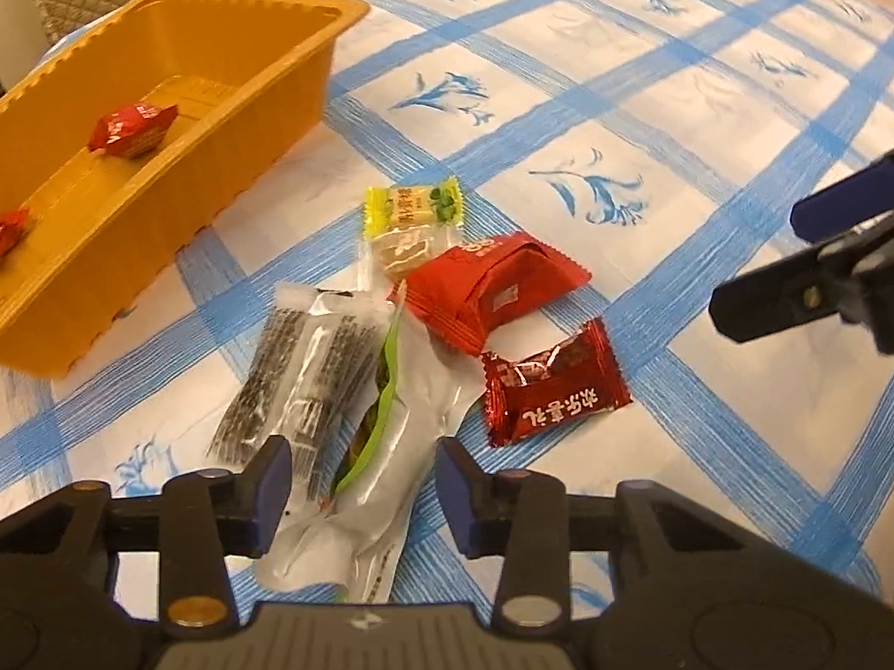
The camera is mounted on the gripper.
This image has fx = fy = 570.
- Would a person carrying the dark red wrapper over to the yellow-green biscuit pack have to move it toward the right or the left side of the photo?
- Left.
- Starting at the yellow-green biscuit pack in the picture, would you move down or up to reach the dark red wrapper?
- Down.
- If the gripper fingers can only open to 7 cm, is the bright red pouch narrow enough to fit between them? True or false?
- True.
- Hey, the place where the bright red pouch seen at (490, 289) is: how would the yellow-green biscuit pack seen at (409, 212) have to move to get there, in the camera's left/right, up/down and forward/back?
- 2.6 cm right; 3.6 cm down; 4.4 cm back.
